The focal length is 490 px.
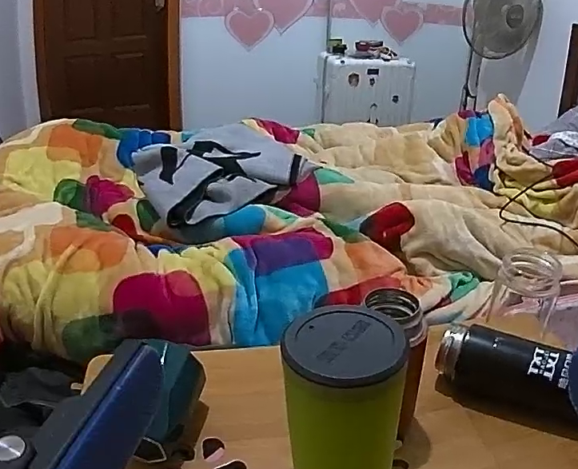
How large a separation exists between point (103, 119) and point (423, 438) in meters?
2.804

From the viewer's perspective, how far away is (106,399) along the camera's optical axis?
0.096m

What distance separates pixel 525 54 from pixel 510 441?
2.048 meters

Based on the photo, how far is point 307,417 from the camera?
0.787ft

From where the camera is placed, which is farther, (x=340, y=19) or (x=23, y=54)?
(x=23, y=54)

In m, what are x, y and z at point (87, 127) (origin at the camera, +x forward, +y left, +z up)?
(1.158, 0.519, 0.260)

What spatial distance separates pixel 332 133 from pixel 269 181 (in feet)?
1.580

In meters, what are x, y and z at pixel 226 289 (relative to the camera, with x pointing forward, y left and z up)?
(0.690, 0.089, -0.078)

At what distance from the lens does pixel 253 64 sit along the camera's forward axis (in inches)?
88.07

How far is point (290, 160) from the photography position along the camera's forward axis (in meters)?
1.008

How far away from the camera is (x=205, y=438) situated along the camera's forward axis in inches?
15.87

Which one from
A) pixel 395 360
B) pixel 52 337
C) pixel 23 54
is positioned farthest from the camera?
pixel 23 54

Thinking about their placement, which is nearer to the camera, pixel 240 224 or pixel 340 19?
pixel 240 224

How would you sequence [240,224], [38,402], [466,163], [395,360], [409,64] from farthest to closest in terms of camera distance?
1. [409,64]
2. [466,163]
3. [240,224]
4. [38,402]
5. [395,360]

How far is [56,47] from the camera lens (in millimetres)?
2526

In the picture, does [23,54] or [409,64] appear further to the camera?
[23,54]

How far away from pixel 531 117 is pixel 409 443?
6.533 feet

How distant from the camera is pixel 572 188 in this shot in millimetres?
871

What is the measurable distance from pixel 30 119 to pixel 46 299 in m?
2.526

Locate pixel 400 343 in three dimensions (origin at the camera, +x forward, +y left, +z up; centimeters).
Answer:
(24.0, -5.5, -5.6)

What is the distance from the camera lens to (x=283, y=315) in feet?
2.255

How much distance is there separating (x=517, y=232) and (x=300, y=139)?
2.233 ft

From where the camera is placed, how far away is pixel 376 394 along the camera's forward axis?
225 mm
